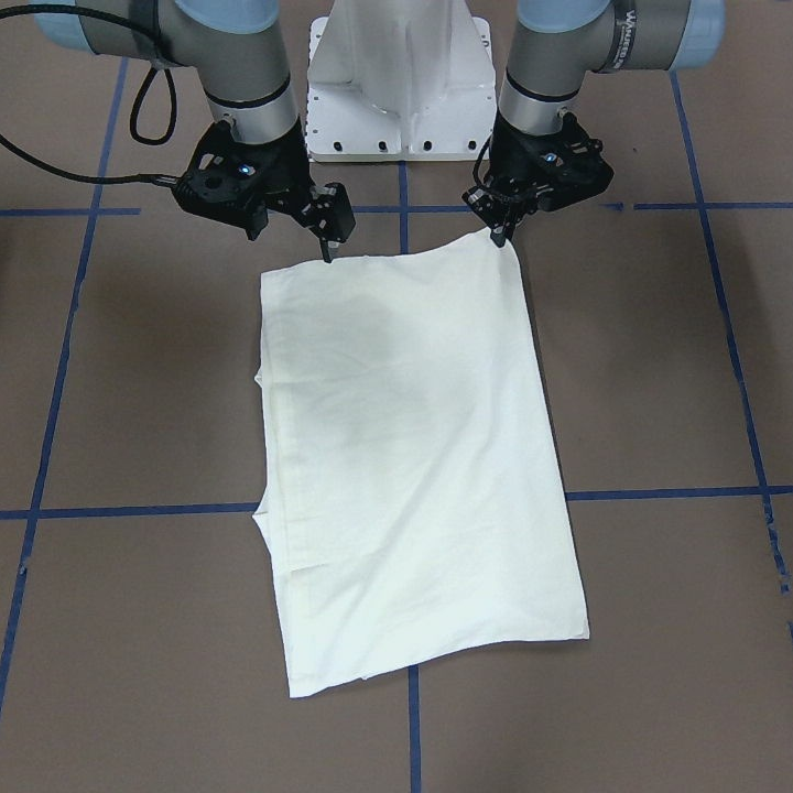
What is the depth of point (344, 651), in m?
0.752
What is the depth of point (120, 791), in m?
0.705
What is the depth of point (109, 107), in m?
1.052
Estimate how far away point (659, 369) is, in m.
0.920
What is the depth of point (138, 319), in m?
0.915
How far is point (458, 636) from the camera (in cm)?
75.7
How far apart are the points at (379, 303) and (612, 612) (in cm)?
44.6
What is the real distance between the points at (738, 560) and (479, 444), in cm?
30.6
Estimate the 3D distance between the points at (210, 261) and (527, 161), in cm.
43.1
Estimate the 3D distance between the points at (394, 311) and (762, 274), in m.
0.479
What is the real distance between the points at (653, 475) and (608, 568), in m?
0.122
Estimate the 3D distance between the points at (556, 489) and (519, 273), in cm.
27.0
